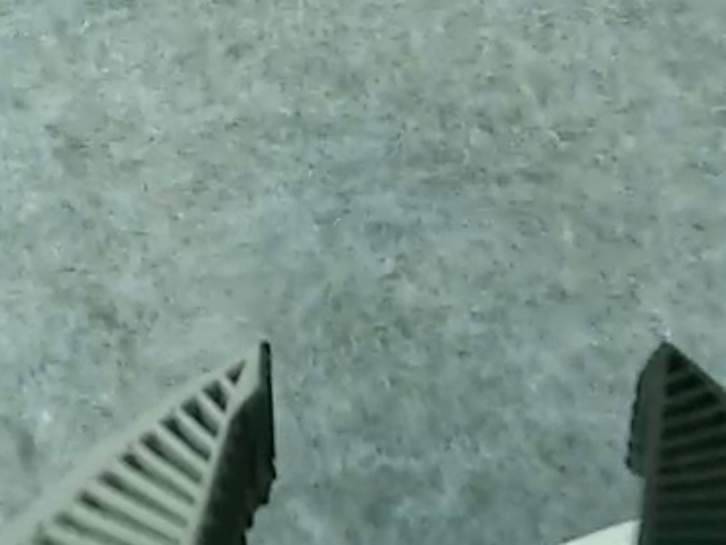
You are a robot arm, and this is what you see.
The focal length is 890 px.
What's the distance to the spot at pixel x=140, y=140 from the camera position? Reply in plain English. Roughly 8.6 inches from the viewpoint.
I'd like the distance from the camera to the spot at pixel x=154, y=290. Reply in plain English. Estimated at 8.1 inches.
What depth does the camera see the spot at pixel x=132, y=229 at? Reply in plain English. 8.3 inches, roughly.
